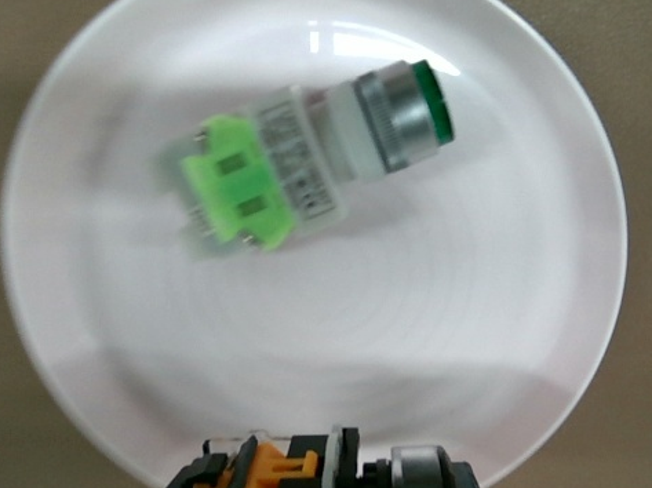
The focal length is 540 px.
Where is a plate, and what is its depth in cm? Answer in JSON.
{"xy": [444, 319], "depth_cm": 18.2}
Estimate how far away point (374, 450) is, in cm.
19.6
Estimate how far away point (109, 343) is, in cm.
18.1
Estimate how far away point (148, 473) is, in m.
0.184
